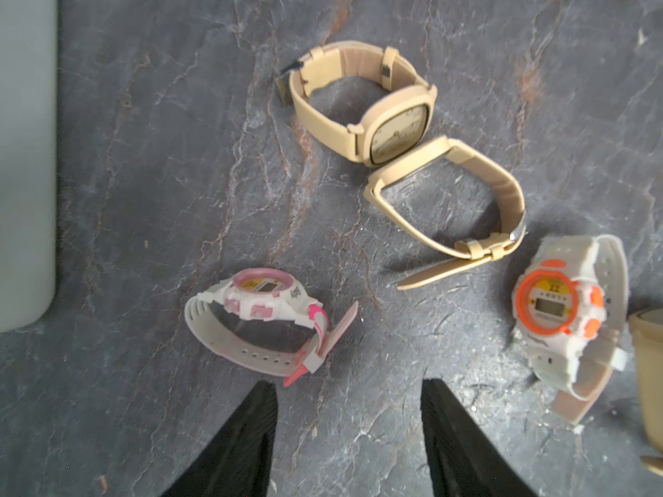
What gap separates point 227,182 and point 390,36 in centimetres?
10.9

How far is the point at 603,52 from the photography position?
0.124 metres

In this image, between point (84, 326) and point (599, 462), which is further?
point (84, 326)

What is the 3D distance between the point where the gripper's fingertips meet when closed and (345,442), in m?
0.061

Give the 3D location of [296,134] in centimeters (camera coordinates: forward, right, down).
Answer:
(14.3, -1.8, -5.5)

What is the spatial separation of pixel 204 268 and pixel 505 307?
15.2 cm

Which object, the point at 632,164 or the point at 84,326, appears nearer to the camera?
the point at 632,164

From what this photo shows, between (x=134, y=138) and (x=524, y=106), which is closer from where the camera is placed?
(x=524, y=106)

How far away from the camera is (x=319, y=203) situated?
0.463 ft

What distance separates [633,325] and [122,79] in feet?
0.886

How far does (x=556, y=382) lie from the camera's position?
4.43 inches

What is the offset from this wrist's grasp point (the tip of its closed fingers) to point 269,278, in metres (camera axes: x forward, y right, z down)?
(0.032, -0.032, -0.035)

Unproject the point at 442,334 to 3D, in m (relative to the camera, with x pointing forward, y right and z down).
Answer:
(0.134, 0.055, 0.039)

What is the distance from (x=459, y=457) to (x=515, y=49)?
0.535ft

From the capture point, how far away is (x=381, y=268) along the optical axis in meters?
0.137

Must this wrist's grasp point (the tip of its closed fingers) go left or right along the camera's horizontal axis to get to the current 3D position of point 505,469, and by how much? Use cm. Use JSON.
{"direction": "right", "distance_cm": 3.3}

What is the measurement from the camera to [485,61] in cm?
13.1

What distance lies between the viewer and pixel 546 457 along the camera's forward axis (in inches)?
5.07

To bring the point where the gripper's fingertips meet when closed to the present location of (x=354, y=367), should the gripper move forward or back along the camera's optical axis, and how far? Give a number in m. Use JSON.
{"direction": "forward", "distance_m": 0.043}

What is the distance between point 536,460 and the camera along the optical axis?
5.10 inches

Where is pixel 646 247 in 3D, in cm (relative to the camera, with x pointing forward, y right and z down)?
(12.3, 14.8, -0.1)

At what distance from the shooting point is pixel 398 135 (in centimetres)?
11.5

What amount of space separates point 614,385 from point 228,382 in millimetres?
186

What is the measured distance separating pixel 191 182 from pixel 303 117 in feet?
0.227

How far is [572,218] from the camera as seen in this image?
0.416ft
